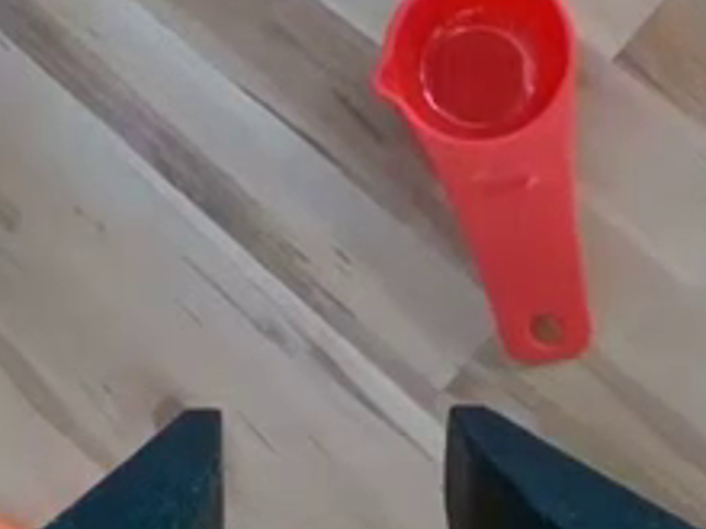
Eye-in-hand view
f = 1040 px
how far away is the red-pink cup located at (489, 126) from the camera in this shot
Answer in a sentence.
Relative to the camera, the red-pink cup located at (489, 126) sits at a depth of 35.8 centimetres.
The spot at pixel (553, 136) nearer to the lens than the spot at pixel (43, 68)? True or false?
True
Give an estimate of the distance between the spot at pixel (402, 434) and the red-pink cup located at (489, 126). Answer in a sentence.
The Euclidean distance from the spot at pixel (402, 434) to the red-pink cup located at (489, 126) measures 10.9 centimetres.
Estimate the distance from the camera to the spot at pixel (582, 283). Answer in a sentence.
The depth at the spot at pixel (582, 283) is 34.4 centimetres.
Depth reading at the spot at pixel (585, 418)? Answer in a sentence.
The image puts the spot at pixel (585, 418) at a depth of 35.0 centimetres.
